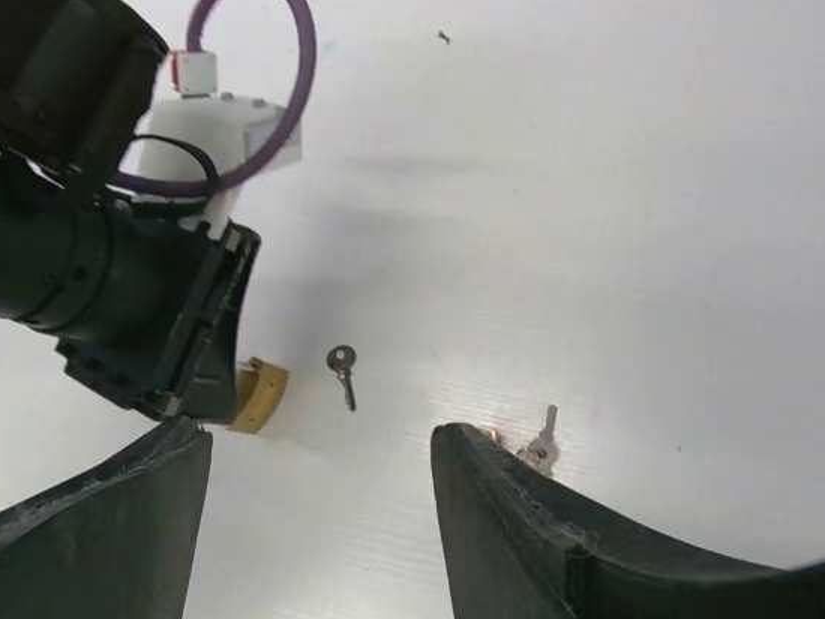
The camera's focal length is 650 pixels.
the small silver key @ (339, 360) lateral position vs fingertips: 1 cm right
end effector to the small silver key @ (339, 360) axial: 18 cm
